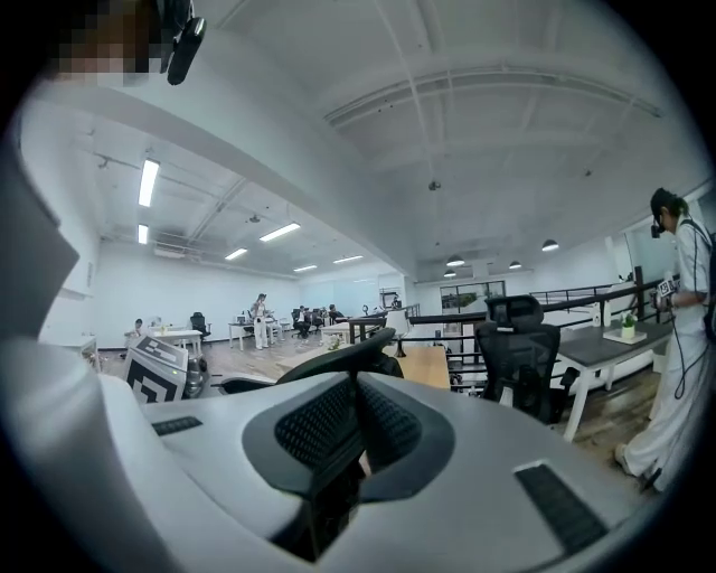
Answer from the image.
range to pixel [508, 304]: 0.68 m
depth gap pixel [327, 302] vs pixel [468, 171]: 3.43 m
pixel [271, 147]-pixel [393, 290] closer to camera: pixel [271, 147]
